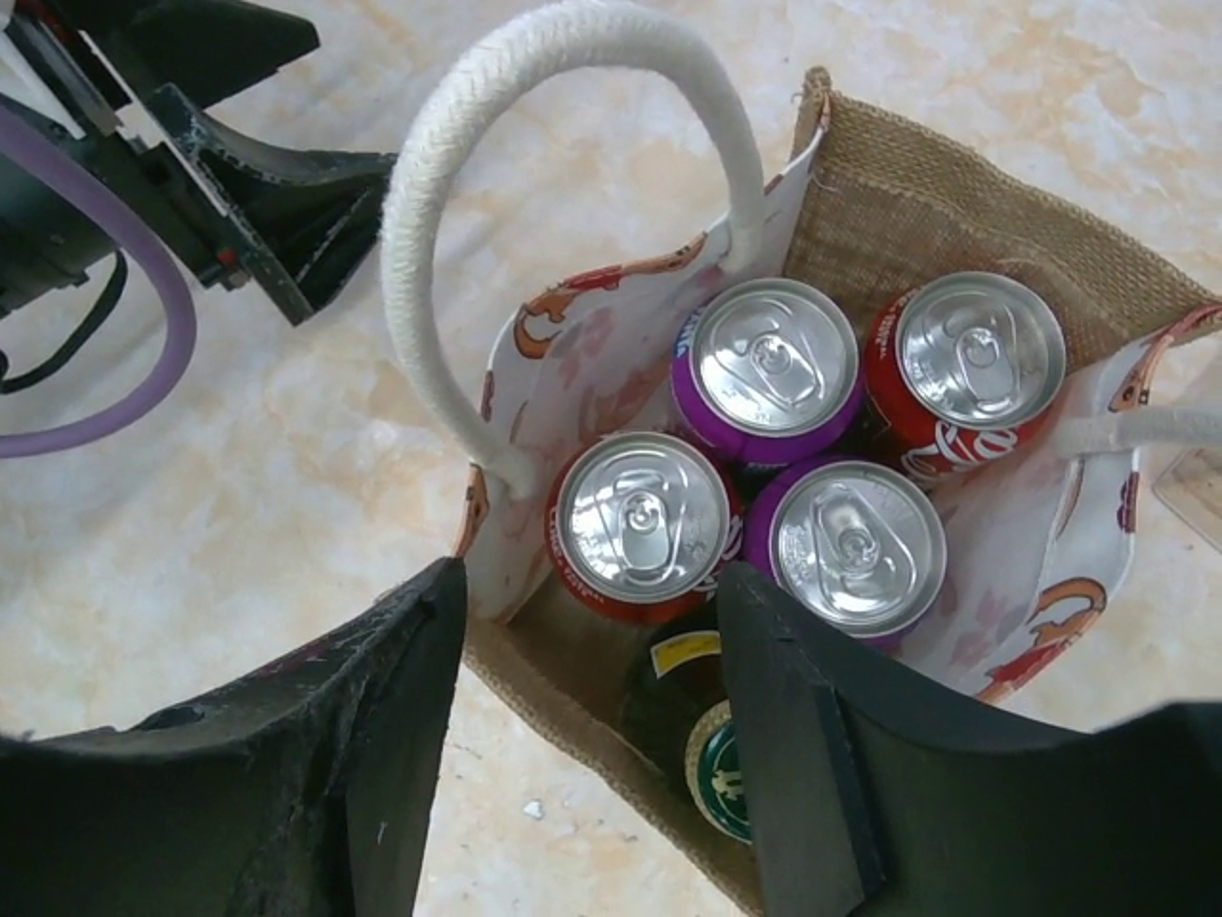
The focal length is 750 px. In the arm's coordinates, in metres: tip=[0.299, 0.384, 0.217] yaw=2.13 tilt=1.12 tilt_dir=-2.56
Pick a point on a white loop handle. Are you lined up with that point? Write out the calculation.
White loop handle: pixel (545, 42)
Spot straight below the gripper: (605, 596)
Error right in the picture ≈ -0.005 m
Error up in the picture ≈ 0.073 m
Picture right, in the arm's axes = (cos(yaw), sin(yaw)) = (cos(2.13), sin(2.13)) = (-0.531, 0.848)
Picture up, in the arm's axes = (-sin(yaw), cos(yaw)) = (-0.848, -0.531)
Move = error right × picture right + error up × picture up = -0.005 × (-0.531, 0.848) + 0.073 × (-0.848, -0.531) = (-0.059, -0.043) m
Target = tip + move = (0.299, 0.384) + (-0.059, -0.043) = (0.240, 0.341) m
Distance to move = √((-0.059)² + (-0.043)²) = 0.073 m
Lined up (within 0.02 m)? 0.073 ≥ 0.02, so no
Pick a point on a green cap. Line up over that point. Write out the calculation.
Green cap: pixel (715, 774)
Spot straight below the gripper: (605, 596)
Error right in the picture ≈ 0.025 m
Error up in the picture ≈ -0.043 m
Picture right, in the arm's axes = (cos(yaw), sin(yaw)) = (cos(2.13), sin(2.13)) = (-0.531, 0.848)
Picture up, in the arm's axes = (-sin(yaw), cos(yaw)) = (-0.848, -0.531)
Move = error right × picture right + error up × picture up = 0.025 × (-0.531, 0.848) + (-0.043) × (-0.848, -0.531) = (0.023, 0.044) m
Target = tip + move = (0.299, 0.384) + (0.023, 0.044) = (0.322, 0.428) m
Distance to move = √(0.023² + 0.044²) = 0.050 m
Lined up before moving (within 0.02 m)? 0.050 ≥ 0.02, so no
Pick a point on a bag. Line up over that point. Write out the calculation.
Bag: pixel (881, 209)
Spot straight below the gripper: (605, 596)
Error right in the picture ≈ 0.090 m
Error up in the picture ≈ 0.125 m
Picture right, in the arm's axes = (cos(yaw), sin(yaw)) = (cos(2.13), sin(2.13)) = (-0.531, 0.848)
Picture up, in the arm's axes = (-sin(yaw), cos(yaw)) = (-0.848, -0.531)
Move = error right × picture right + error up × picture up = 0.090 × (-0.531, 0.848) + 0.125 × (-0.848, -0.531) = (-0.154, 0.010) m
Target = tip + move = (0.299, 0.384) + (-0.154, 0.010) = (0.145, 0.394) m
Distance to move = √((-0.154)² + 0.010²) = 0.154 m
Lined up before moving (within 0.02 m)? 0.154 ≥ 0.02, so no
